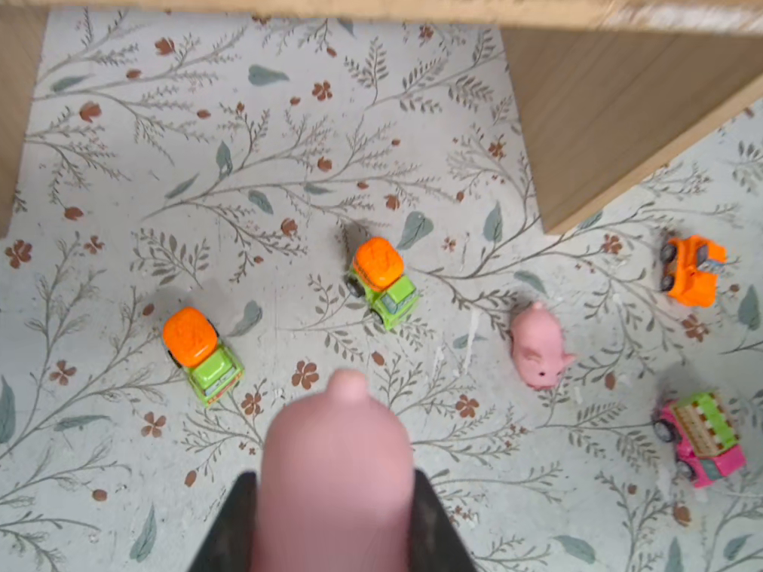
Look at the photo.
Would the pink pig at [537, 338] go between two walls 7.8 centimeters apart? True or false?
true
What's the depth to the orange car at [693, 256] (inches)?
14 inches
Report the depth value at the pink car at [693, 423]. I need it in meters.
0.31 meters
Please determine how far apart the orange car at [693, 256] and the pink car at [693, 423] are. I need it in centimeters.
11 centimeters
